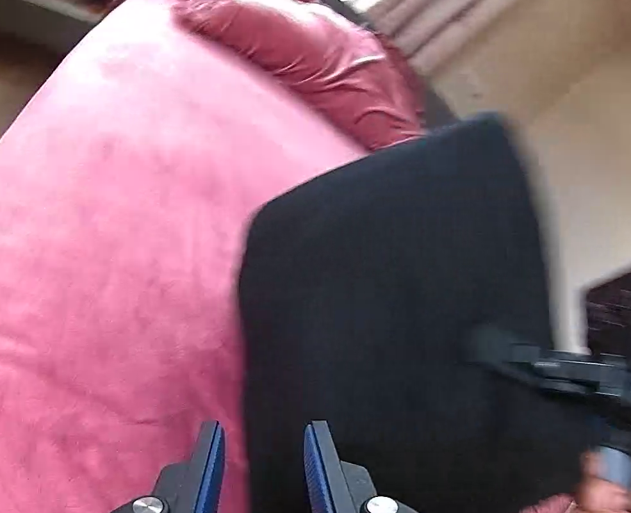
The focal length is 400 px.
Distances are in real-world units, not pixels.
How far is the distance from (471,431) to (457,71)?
236.0 centimetres

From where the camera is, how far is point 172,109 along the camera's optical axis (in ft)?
1.609

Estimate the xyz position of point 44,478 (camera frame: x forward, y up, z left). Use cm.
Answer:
(13.4, -10.3, 13.0)

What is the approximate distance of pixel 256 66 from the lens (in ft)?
3.391

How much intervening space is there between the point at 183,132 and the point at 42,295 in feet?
1.062

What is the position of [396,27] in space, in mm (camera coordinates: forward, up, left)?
(1715, 1162, -431)

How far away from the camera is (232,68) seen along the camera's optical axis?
86.1cm

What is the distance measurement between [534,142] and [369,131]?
1.741 m

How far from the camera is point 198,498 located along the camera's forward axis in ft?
0.250

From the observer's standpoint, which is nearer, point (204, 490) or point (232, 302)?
point (204, 490)

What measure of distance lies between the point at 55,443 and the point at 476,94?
257.7 cm

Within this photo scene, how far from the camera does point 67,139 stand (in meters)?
0.310

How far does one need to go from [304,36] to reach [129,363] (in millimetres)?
1061

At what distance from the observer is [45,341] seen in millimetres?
185

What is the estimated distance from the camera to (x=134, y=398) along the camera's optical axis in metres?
0.205

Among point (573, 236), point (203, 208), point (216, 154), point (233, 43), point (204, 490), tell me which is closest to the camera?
point (204, 490)

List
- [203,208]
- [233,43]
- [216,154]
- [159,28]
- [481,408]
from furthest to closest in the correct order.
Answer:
[233,43], [159,28], [216,154], [203,208], [481,408]

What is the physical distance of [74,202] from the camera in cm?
27.3

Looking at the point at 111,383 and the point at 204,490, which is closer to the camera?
the point at 204,490

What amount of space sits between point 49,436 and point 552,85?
9.810ft

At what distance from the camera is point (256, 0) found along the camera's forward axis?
3.060 feet

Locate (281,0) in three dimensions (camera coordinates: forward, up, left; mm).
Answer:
(1013, 784, 72)

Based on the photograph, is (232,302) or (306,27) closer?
(232,302)
